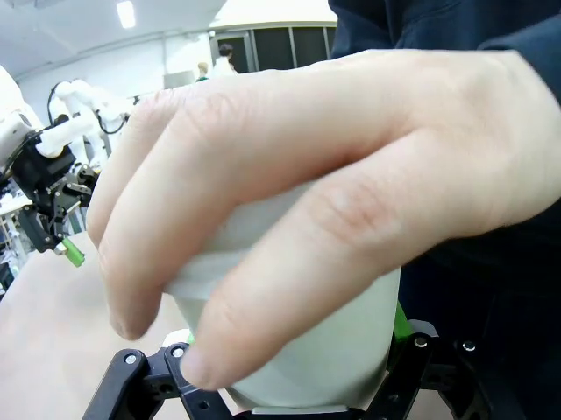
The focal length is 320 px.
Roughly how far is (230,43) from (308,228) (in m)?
6.76

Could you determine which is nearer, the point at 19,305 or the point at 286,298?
the point at 286,298

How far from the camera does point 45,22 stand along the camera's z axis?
2.42m

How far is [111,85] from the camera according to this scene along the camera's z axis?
511.0cm

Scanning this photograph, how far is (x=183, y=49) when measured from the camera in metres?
5.45

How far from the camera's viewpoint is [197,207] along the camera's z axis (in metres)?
0.07

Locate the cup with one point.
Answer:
(333, 351)

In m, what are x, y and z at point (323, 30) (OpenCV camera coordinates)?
(0.978, -4.264, 6.385)

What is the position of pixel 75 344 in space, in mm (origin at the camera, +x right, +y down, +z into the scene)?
(-268, 167, 333)

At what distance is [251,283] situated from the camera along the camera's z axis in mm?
62

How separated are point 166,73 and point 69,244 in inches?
242.87

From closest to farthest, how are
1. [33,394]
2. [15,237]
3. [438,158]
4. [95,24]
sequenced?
[438,158], [33,394], [15,237], [95,24]

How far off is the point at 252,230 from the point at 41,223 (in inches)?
15.12

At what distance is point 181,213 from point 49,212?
377mm

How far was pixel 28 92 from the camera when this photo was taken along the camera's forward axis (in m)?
4.40

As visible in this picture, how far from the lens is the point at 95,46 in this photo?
4611 millimetres

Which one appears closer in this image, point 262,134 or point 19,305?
point 262,134

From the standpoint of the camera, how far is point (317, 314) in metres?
0.06
